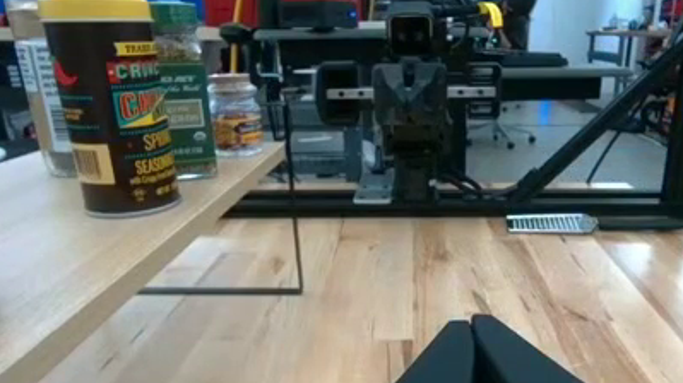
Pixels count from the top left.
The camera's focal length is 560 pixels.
Splitting the image with a vertical line between the dark-lidded jar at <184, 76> and the cap at <62, 7>, is the dark-lidded jar in the right or left part?
Answer:
right
Moving from the cap at <62, 7> to the dark-lidded jar, does the horizontal pixel coordinate increase?
Answer:
yes
